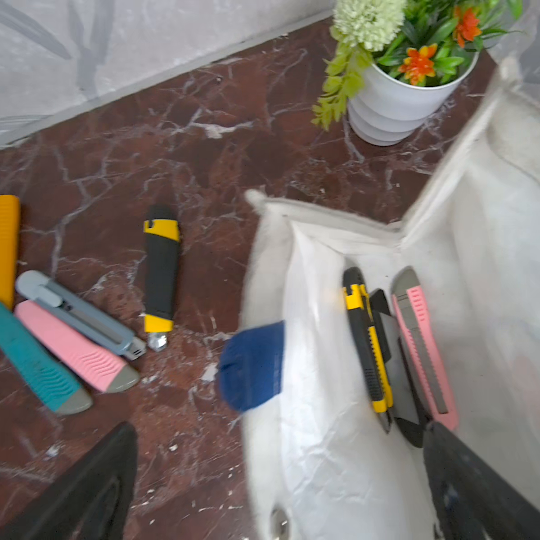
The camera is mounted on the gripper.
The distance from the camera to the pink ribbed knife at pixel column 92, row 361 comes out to 32.3 centimeters.
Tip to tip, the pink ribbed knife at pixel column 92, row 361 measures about 15.6 centimeters.
